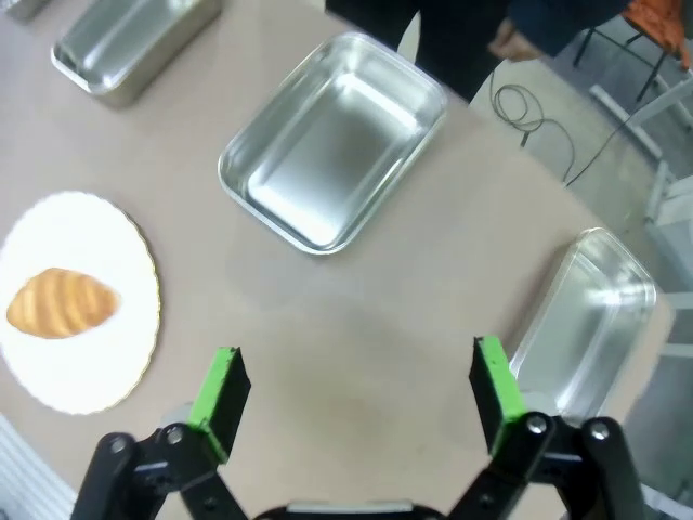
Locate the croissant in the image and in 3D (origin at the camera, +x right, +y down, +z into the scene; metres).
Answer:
(62, 302), at (-0.244, 0.027, 0.286)

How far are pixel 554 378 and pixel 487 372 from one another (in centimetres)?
26.9

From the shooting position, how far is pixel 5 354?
294 mm

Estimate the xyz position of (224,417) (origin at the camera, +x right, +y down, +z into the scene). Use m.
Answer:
(-0.036, 0.045, 0.113)

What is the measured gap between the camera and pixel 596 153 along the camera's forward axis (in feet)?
4.321

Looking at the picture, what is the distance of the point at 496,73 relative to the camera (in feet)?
4.544

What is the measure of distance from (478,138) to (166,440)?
0.353m

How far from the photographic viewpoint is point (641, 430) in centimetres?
110.7

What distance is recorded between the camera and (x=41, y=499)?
0.289 meters

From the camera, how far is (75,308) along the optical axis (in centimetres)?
29.2

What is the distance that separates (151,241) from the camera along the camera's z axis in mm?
322

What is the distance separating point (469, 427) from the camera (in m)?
0.324

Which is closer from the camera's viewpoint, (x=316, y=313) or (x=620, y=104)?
(x=316, y=313)

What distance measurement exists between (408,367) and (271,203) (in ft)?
0.602

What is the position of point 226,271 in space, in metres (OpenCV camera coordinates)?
(-0.097, -0.001, 0.327)

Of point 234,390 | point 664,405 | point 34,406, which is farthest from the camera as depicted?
point 664,405

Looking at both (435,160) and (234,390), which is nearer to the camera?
(234,390)

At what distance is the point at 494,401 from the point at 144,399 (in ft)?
1.015
